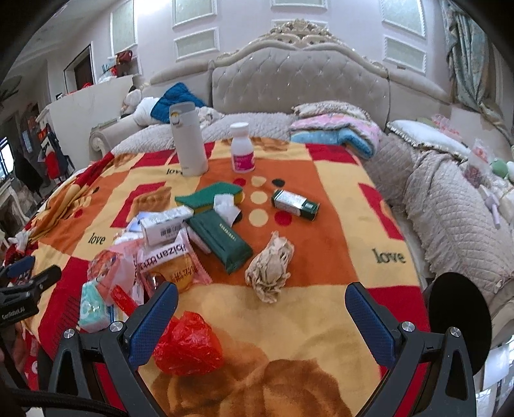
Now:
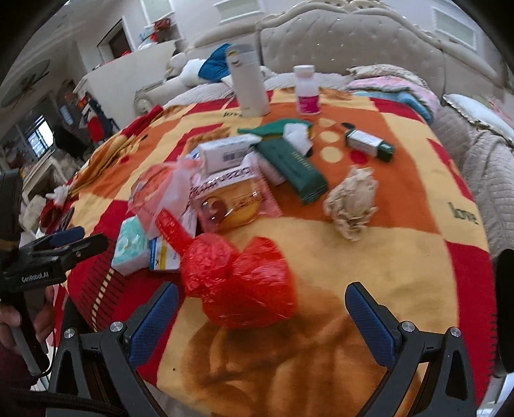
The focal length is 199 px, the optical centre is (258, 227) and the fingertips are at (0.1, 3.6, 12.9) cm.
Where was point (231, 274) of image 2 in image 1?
[172, 340]
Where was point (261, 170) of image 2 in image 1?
[191, 244]
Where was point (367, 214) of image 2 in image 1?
[281, 280]
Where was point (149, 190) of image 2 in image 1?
[102, 261]
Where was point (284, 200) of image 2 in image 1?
[214, 268]
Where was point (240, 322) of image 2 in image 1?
[185, 372]
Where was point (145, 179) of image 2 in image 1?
[98, 257]
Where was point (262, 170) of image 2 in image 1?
[193, 243]
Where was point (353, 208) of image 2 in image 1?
[267, 278]
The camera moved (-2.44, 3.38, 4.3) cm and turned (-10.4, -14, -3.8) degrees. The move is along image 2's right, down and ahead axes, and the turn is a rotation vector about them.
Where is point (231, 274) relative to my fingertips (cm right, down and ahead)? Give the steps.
In image 1: (172, 340)
Lens distortion: too large to triangulate
Depth ≈ 11.9 cm
Right of the camera = (x − centre x) × depth ÷ focal length = (231 − 258) × 11.9 ÷ 199 = -1.6 cm
Down from the camera = (y − centre y) × depth ÷ focal length = (274 − 227) × 11.9 ÷ 199 = 2.8 cm
Offset = (right, down, depth) − fingertips = (-1.6, 2.8, 11.9) − (0.1, 3.6, 12.9) = (-1.7, -0.8, -1.0) cm
Is that point where the fingertips would close? maybe
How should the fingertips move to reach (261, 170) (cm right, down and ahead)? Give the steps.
In image 1: (191, 244)
Lens distortion: too large to triangulate
Depth ≈ 22.2 cm
Right of the camera ≈ 0.3 cm
Down from the camera ≈ -6.7 cm
Offset = (right, down, depth) − fingertips = (0.3, -6.7, 22.2) − (0.1, 3.6, 12.9) = (0.2, -10.3, 9.3) cm
Is that point where the fingertips would close? no
